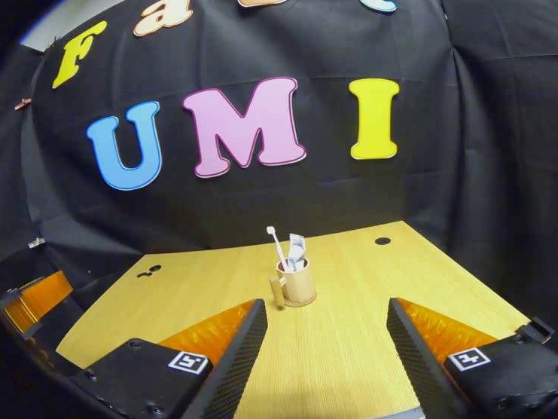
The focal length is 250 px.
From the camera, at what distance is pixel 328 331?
0.425 meters

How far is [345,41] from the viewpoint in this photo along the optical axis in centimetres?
57.4

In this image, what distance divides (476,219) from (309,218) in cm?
60.0

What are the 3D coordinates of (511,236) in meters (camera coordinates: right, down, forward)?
(0.731, 0.114, 0.503)

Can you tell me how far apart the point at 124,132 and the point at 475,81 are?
1.230 meters

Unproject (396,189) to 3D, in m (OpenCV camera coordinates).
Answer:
(0.413, -0.078, 0.781)

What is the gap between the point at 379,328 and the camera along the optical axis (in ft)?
1.289

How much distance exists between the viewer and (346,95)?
2.146ft

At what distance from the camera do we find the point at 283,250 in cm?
83.3

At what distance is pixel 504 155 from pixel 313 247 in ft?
2.423

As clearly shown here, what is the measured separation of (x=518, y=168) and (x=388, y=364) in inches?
28.21

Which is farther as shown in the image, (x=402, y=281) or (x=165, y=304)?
(x=165, y=304)

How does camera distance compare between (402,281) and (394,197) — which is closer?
(402,281)

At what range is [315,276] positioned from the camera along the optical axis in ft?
2.095

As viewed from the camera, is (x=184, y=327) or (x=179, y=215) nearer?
(x=184, y=327)

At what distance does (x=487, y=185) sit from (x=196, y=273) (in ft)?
3.399

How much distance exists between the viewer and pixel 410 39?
0.544 m

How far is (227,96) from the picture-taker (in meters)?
0.660

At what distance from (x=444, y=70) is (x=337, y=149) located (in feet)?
1.787

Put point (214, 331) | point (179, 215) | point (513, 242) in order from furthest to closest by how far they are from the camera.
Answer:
point (179, 215), point (513, 242), point (214, 331)

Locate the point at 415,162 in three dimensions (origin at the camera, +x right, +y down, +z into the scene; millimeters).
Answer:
(469, -185, 731)

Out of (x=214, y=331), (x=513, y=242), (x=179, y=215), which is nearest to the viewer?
(x=214, y=331)

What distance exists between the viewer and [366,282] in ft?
1.810
